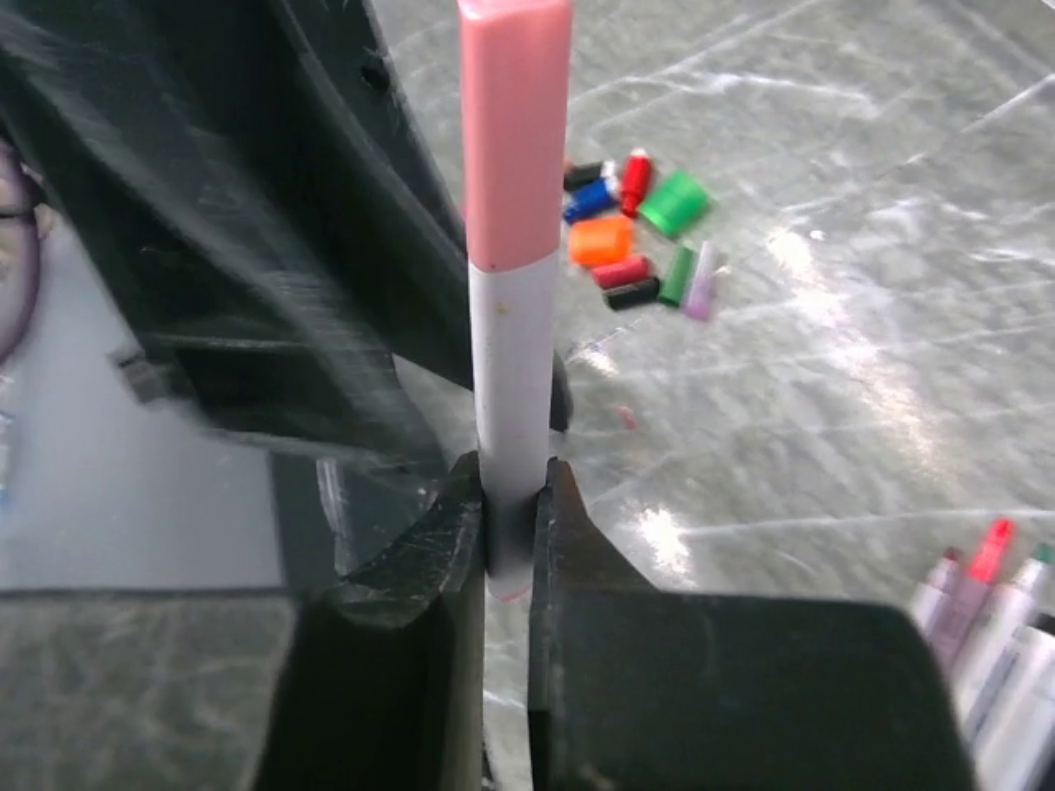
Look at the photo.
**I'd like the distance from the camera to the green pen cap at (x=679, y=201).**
13.7 inches, roughly.

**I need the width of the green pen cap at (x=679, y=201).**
I'd estimate 1.2 inches.

